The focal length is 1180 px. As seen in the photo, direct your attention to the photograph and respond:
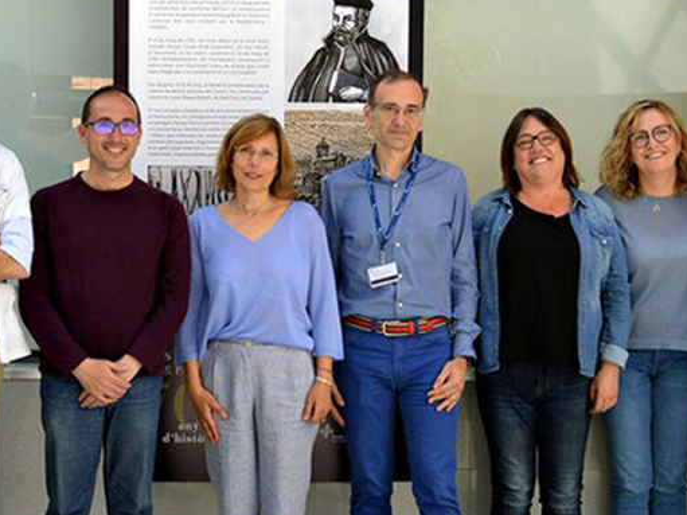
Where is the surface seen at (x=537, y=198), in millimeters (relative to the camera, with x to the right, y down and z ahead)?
(701, -214, 4303)

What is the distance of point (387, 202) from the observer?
4.15 m

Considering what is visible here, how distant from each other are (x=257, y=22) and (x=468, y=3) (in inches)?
37.9

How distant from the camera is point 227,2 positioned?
475 cm

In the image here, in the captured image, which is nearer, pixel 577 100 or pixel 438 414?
pixel 438 414

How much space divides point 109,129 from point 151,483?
47.9 inches

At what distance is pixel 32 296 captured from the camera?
12.5ft

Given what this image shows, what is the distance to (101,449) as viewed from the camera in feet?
13.3

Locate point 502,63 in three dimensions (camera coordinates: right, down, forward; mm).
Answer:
(680, -829, 5102)

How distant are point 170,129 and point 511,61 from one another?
150cm

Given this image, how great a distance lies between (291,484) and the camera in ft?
13.1

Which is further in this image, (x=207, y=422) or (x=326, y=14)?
(x=326, y=14)

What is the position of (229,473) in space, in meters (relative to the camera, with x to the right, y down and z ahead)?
(-0.39, 0.73, 3.99)

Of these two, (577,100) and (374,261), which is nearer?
(374,261)

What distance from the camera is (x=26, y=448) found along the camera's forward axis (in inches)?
177

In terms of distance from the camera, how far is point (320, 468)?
15.1 ft

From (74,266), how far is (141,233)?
242mm

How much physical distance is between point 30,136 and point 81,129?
44.1 inches

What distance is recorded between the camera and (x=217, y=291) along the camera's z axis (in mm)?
3994

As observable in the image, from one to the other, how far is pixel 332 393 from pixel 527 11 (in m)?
2.01

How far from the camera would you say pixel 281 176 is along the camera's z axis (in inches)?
162
